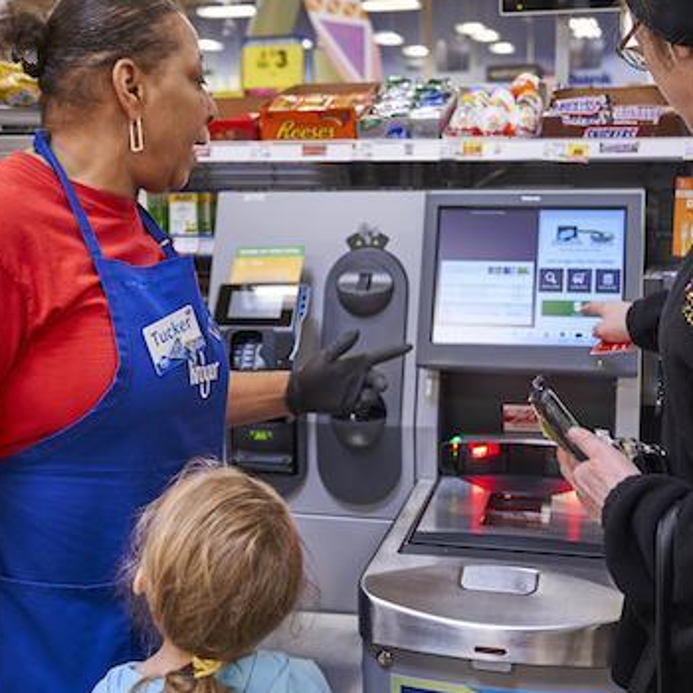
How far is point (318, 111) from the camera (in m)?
2.385
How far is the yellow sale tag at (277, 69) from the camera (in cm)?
326.2
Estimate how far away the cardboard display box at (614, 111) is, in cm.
221.9
